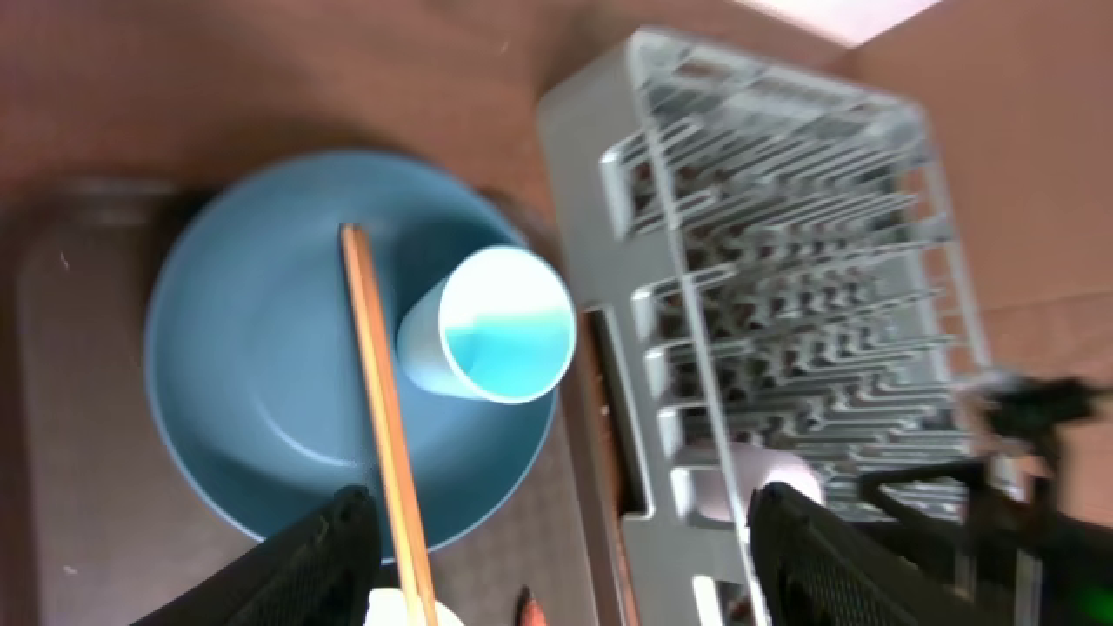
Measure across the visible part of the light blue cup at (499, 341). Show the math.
True size ≈ 7.5 cm
Edges: (440, 282), (548, 390)
Size in pixels = √((548 − 440)² + (390 − 282)²) = 153 px
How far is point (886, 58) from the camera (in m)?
0.814
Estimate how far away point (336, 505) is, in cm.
8.3
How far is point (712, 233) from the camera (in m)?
0.505
